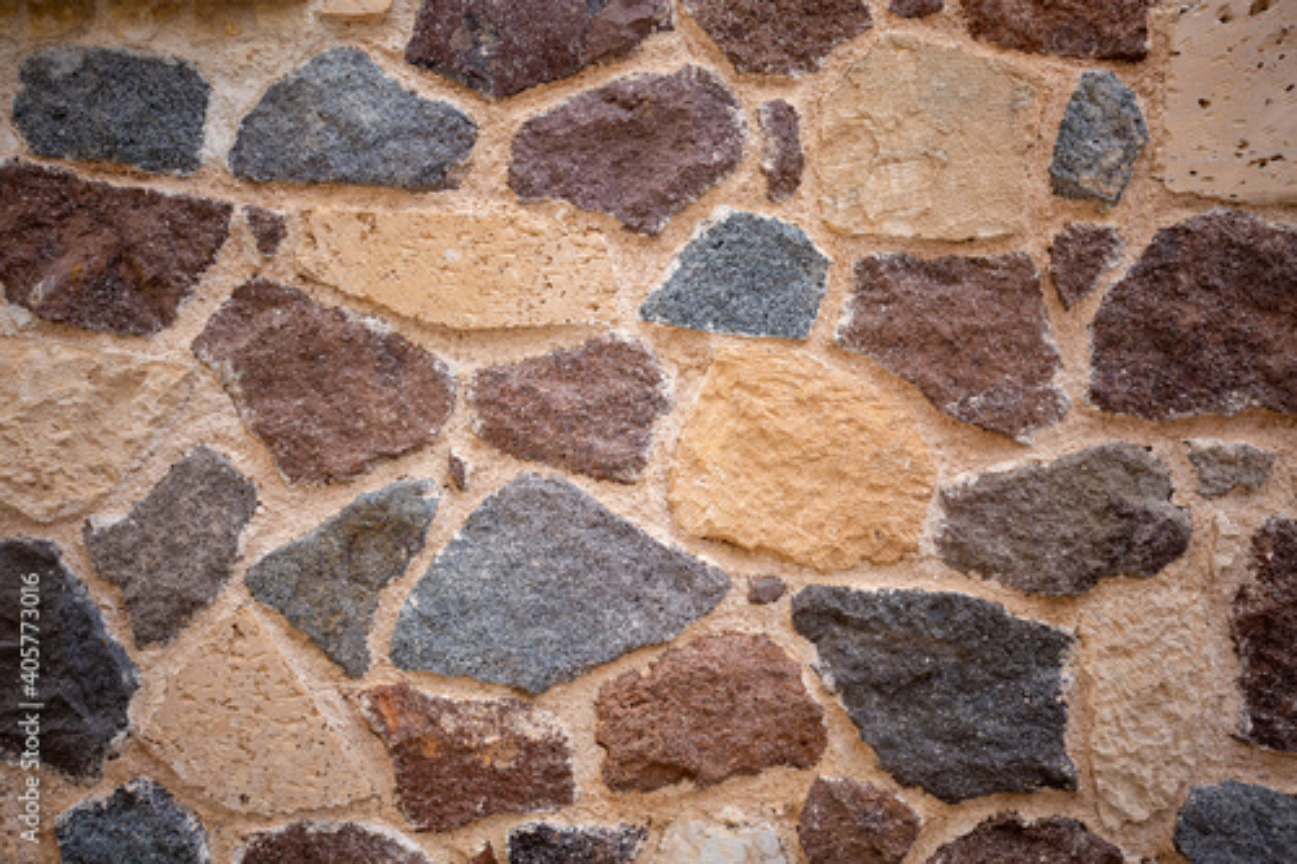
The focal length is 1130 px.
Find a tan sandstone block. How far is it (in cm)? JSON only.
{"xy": [800, 463], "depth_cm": 105.8}
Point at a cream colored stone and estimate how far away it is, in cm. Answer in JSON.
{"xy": [463, 265], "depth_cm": 104.8}
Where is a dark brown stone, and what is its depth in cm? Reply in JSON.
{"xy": [322, 382], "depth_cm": 104.7}
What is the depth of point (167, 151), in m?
1.039
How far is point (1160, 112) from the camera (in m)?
1.050
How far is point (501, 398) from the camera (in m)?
1.053
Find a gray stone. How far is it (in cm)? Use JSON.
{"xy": [548, 590], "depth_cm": 104.9}
